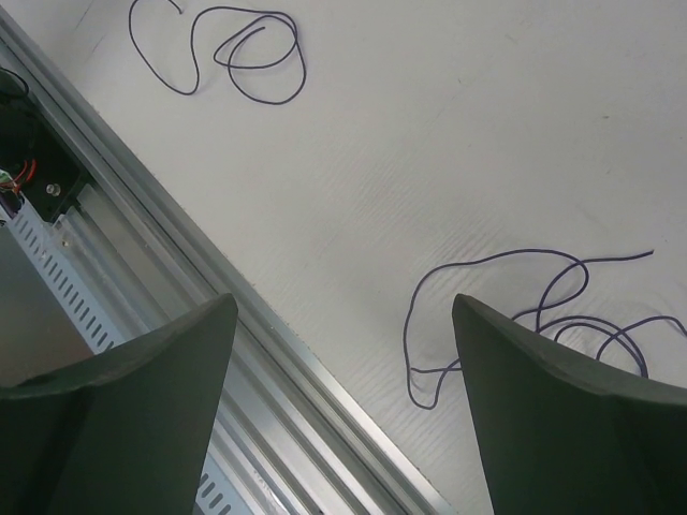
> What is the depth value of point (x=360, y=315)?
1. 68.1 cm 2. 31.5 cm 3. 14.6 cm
2
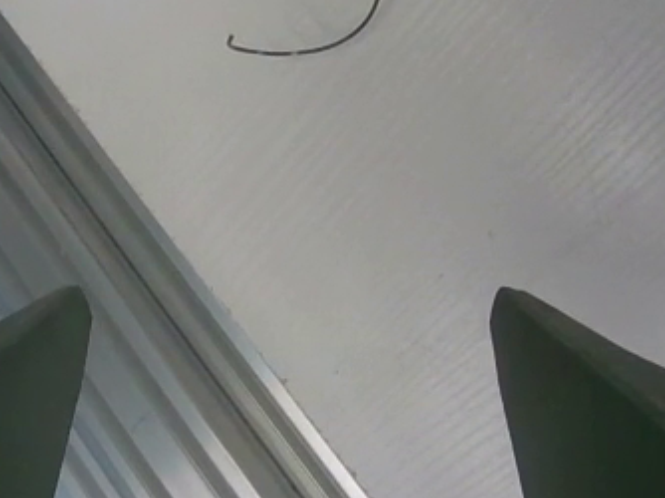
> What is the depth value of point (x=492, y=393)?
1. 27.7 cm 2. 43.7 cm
1
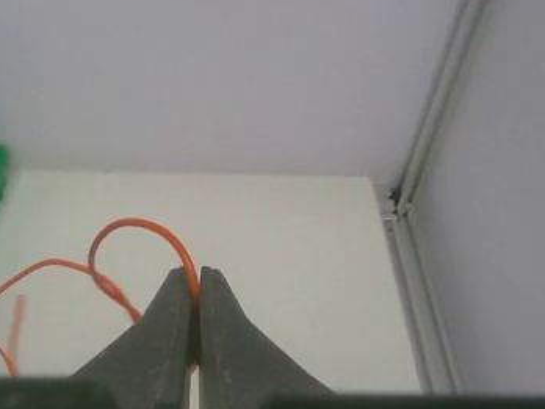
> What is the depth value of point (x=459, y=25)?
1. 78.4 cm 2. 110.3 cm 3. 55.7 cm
1
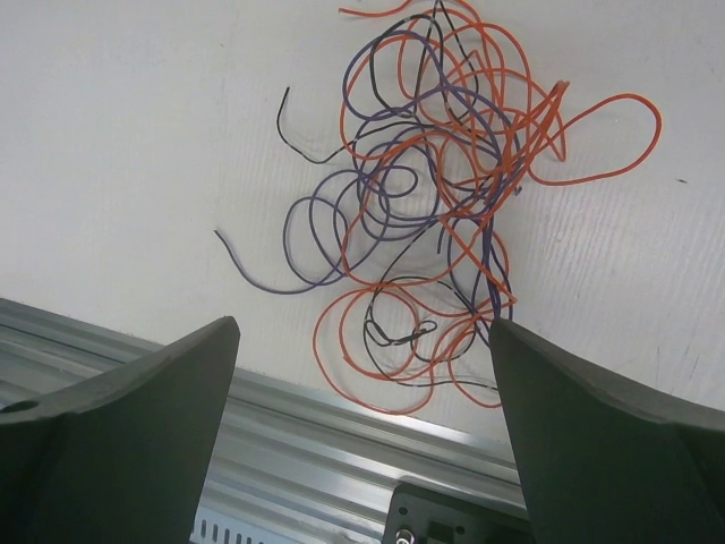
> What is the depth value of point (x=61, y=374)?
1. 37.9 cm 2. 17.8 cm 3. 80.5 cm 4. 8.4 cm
1
